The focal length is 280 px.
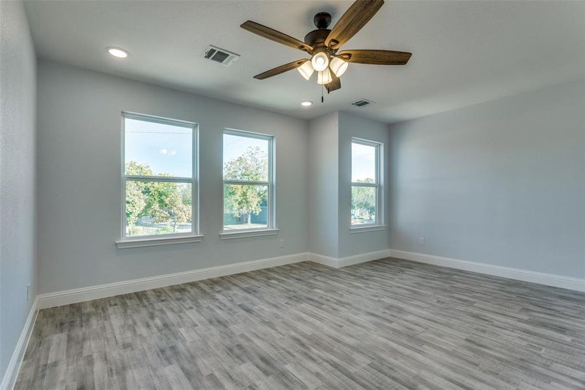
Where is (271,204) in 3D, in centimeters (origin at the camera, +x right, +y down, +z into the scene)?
(-36, 16, 493)

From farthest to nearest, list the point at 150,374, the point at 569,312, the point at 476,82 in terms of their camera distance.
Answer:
the point at 476,82 > the point at 569,312 > the point at 150,374

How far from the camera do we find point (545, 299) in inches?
128

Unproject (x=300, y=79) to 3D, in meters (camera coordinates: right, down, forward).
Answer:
(0.10, -1.43, 3.50)

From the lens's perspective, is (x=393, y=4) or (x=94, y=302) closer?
(x=393, y=4)

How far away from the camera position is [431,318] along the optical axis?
8.99 feet

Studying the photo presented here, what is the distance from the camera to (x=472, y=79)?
3.50m

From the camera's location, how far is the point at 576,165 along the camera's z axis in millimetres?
3617

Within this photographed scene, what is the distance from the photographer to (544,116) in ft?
12.6

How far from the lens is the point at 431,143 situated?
508 centimetres

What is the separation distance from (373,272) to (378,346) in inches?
92.0

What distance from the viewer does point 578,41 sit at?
2.64 meters

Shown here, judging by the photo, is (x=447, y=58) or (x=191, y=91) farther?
(x=191, y=91)

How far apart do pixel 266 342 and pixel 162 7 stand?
109 inches

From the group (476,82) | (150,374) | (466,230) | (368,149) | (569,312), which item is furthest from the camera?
(368,149)

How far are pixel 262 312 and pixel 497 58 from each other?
11.8 feet

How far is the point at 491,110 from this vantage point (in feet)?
14.2

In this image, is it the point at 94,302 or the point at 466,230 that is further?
the point at 466,230

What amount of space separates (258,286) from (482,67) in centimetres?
374

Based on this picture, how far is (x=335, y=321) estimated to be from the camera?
2695mm

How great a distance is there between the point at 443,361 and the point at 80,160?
4013 mm

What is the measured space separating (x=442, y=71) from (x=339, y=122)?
183 centimetres

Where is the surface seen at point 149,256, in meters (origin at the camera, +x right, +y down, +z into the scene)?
(-1.84, 0.79, 3.64)
